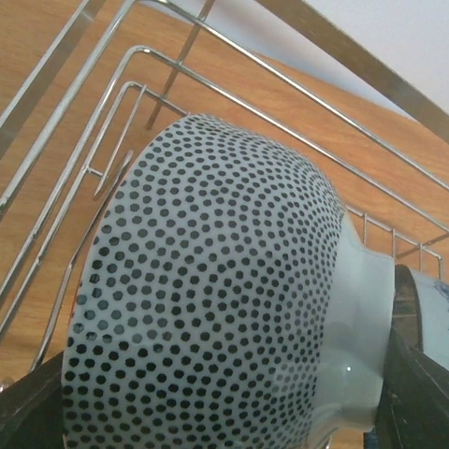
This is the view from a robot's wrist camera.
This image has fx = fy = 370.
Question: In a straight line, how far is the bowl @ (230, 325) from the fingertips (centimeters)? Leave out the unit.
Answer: 3

